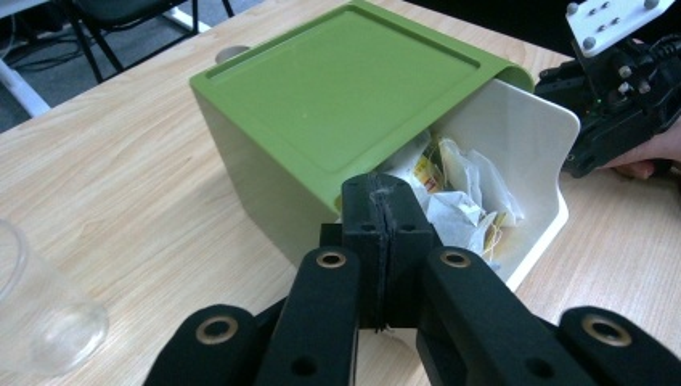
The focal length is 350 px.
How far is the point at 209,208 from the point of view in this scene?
0.977ft

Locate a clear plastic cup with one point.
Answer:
[36,320]

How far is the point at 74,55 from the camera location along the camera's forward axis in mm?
1546

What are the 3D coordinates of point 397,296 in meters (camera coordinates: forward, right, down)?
(0.084, 0.014, 0.025)

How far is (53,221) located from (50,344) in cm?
14.2

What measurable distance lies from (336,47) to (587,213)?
0.779 ft

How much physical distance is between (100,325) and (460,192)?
250mm

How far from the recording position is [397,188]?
108 millimetres

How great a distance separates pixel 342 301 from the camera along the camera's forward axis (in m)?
0.062

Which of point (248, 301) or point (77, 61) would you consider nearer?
point (248, 301)

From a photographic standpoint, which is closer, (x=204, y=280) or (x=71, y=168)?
(x=204, y=280)

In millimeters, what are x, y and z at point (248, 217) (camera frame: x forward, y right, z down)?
(290, -76, 21)

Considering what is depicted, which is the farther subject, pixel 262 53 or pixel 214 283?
pixel 214 283

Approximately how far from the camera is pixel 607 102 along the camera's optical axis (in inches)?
9.32

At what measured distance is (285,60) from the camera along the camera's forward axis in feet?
0.687

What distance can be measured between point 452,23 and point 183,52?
357mm

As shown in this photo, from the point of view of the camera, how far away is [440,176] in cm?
23.8

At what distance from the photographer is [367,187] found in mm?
112

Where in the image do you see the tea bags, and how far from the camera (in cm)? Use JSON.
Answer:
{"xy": [464, 193], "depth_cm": 20.8}
